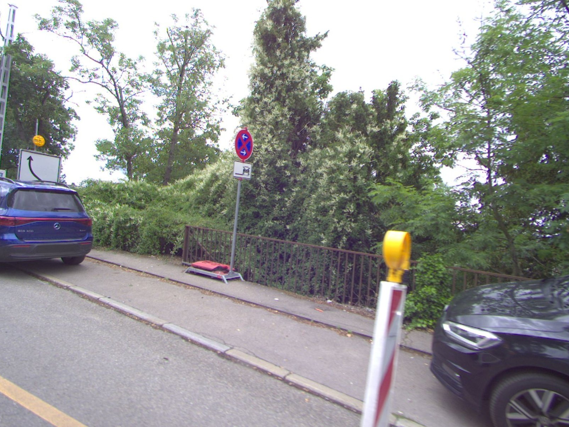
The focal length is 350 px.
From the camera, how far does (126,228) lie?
933 cm

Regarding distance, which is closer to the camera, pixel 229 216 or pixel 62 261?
pixel 62 261

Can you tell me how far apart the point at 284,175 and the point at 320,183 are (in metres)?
1.31

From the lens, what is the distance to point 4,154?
1674 cm

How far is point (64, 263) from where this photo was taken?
7.41m

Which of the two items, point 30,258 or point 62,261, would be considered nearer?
point 30,258

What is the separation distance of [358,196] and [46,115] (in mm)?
16687

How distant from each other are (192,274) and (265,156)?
387 cm

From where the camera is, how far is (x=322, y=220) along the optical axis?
832 cm

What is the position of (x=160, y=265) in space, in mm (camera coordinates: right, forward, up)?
(-2873, 8051, -1158)

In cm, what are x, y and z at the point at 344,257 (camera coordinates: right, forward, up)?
(131, 773, -94)

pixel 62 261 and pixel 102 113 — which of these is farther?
pixel 102 113

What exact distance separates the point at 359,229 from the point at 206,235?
13.1 feet

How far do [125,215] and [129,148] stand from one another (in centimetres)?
708

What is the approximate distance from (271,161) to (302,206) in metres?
1.56

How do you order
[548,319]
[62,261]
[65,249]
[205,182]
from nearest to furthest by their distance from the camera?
[548,319] < [65,249] < [62,261] < [205,182]

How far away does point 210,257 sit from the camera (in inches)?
339

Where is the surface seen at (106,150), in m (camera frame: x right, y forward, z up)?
(-7.31, 14.23, 2.48)

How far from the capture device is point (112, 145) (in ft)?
50.4

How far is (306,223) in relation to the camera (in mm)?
9162

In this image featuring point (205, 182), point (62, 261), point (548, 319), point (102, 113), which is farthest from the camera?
point (102, 113)

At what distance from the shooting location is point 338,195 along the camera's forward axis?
8.14 m

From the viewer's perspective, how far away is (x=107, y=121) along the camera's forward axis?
55.1 ft
